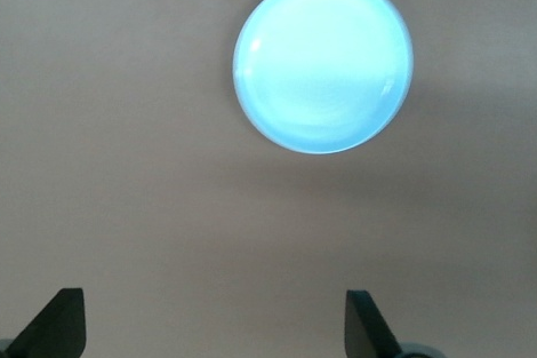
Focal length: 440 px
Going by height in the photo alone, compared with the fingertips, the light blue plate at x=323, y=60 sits higher.
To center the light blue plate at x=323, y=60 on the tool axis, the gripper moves 9.8 centimetres right and 12.9 centimetres up.
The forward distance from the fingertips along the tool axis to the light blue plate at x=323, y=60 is 32.8 centimetres.
